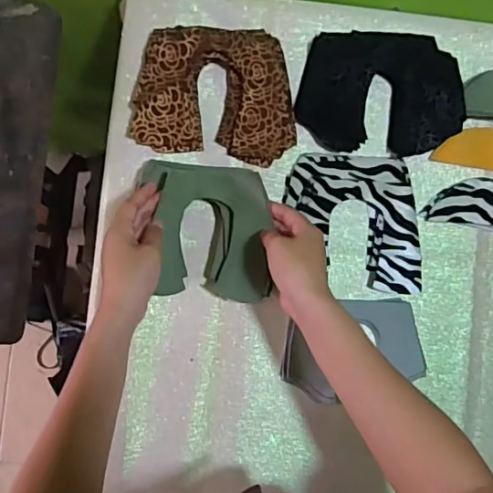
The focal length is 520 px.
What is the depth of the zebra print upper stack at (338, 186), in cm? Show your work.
Endpoints: (379, 156), (380, 292)
Real size: about 15.1 cm
Size in pixels = sqrt((380 - 379)^2 + (292 - 156)^2) = 136 px
Depth = focal length * real size / size in pixels = 520 * 15.1 / 136 = 57.7 cm
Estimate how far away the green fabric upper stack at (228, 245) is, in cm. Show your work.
Endpoints: (222, 166), (222, 299)
Real size: about 14.2 cm
Size in pixels = 299 - 166 = 133 px
Depth = focal length * real size / size in pixels = 520 * 14.2 / 133 = 55.5 cm
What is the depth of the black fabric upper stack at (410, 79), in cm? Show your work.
Endpoints: (294, 101), (465, 100)
Real size: about 18.8 cm
Size in pixels = sqrt((465 - 294)^2 + (101 - 100)^2) = 171 px
Depth = focal length * real size / size in pixels = 520 * 18.8 / 171 = 57.2 cm
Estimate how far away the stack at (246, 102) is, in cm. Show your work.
Endpoints: (130, 99), (291, 99)
Real size: about 17.7 cm
Size in pixels = 291 - 130 = 161 px
Depth = focal length * real size / size in pixels = 520 * 17.7 / 161 = 57.2 cm
